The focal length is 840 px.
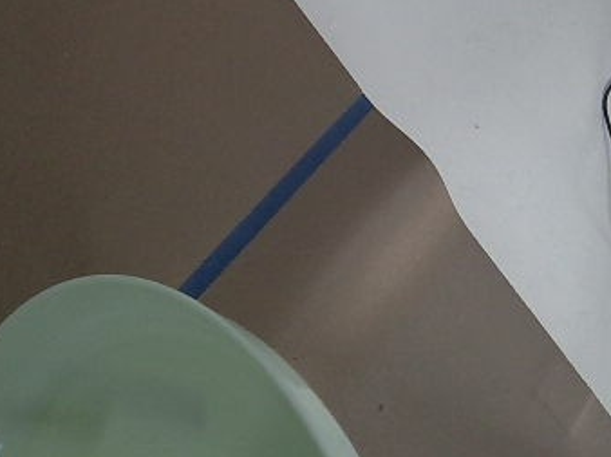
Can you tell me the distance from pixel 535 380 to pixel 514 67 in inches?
11.12

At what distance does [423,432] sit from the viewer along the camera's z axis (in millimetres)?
466

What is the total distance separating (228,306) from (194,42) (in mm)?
131

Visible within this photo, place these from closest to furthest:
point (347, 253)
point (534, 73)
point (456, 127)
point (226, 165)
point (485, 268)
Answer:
point (226, 165)
point (347, 253)
point (485, 268)
point (456, 127)
point (534, 73)

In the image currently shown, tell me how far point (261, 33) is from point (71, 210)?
0.14 metres

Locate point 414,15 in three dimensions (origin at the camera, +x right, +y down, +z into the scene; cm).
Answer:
(8.3, -16.2, 63.0)

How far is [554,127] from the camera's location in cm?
69.9

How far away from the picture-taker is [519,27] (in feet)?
2.26

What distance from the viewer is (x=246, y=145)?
16.74 inches

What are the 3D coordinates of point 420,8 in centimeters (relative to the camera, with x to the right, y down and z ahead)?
(8.8, -16.9, 63.4)

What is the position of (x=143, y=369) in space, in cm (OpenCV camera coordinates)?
(-4.4, 3.9, 23.3)

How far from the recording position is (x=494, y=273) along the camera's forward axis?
50.3cm

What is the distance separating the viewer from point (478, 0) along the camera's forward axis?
0.67 metres

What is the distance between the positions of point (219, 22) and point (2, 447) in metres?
0.24

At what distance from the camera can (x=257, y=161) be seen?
428 millimetres

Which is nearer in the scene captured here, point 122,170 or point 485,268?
point 122,170

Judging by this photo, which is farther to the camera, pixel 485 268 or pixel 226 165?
pixel 485 268

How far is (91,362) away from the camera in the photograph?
9.56 inches

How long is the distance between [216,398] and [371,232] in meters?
0.25

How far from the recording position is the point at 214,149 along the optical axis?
1.365 feet

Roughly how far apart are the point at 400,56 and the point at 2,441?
1.437 feet

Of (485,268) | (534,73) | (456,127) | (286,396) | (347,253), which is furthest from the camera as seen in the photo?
(534,73)
